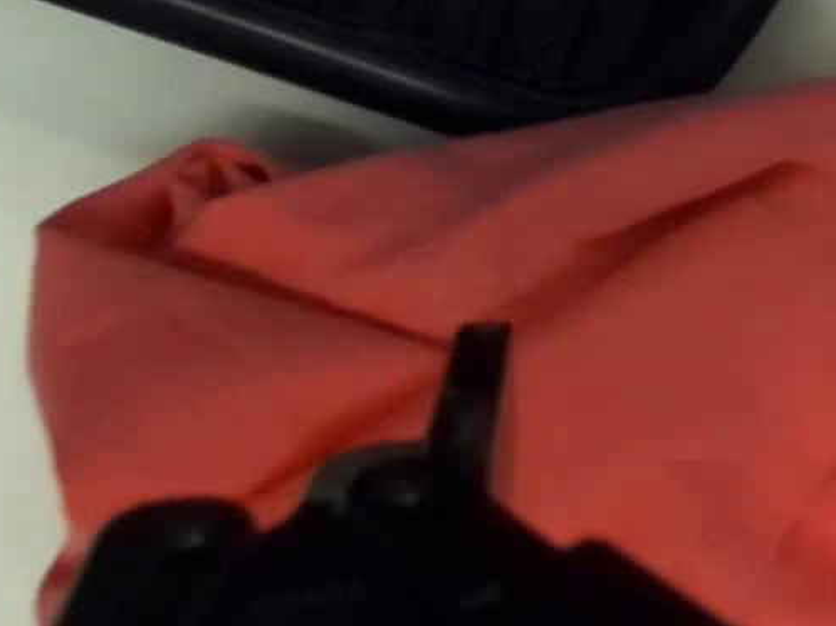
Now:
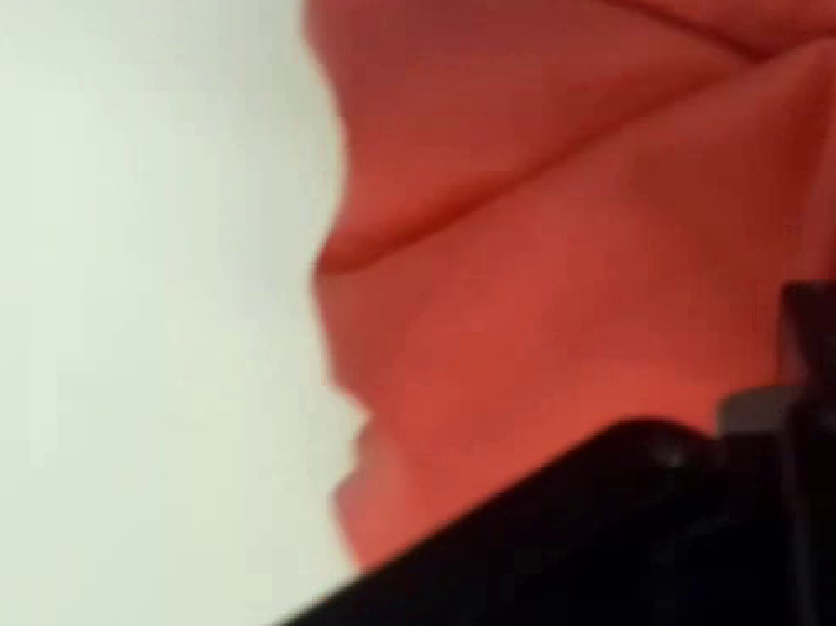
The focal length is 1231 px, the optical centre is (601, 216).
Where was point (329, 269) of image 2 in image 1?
[61, 577]
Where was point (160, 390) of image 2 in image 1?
out of view
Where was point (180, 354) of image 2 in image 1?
out of view
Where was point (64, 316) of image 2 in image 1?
out of view
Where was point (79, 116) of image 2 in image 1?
out of view
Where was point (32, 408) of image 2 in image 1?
out of view
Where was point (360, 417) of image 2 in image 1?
out of view
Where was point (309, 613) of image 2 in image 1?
on the gripper
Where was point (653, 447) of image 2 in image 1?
on the gripper
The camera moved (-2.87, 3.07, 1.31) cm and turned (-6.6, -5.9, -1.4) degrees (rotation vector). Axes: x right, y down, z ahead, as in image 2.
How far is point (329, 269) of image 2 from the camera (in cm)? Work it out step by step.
Same point in image 1: (61, 577)
Lens distortion: small
Without the rotation = (61, 577) rotated by (6.6, 5.9, 1.4) degrees = (211, 406)
Shift in y = 406 − 269 = 137 px
Pixels from centre = 406 − 216 = 190 px
Depth = (focal length × move down − pixels from centre × move ahead) ÷ shift = (1231 × 3.07 − 190 × 1.31) ÷ 137 = (3779.17 − 248.9) ÷ 137 = 3530.27 ÷ 137 = 25.8 cm
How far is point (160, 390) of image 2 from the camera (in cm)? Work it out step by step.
Same point in image 1: out of view, so can't triangulate
Depth ≈ 30.8 cm
